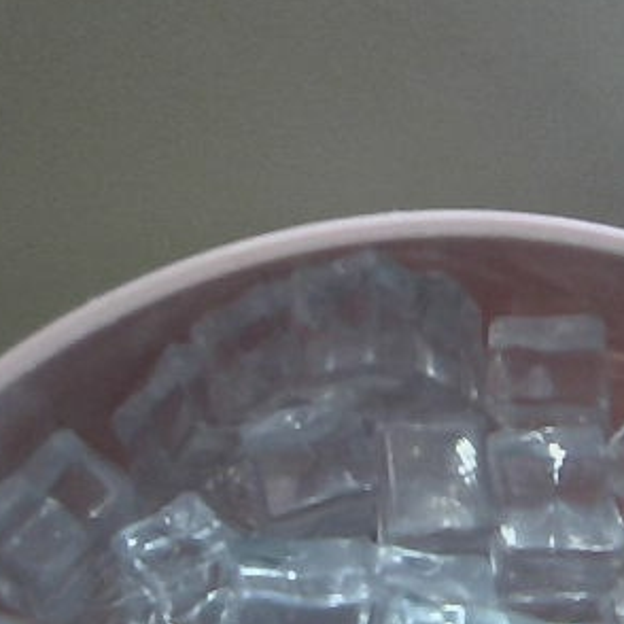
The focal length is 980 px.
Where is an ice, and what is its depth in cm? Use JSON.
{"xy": [546, 361], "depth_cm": 18.0}
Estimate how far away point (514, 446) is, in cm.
17.8
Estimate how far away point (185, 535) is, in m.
0.18
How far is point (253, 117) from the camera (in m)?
0.23
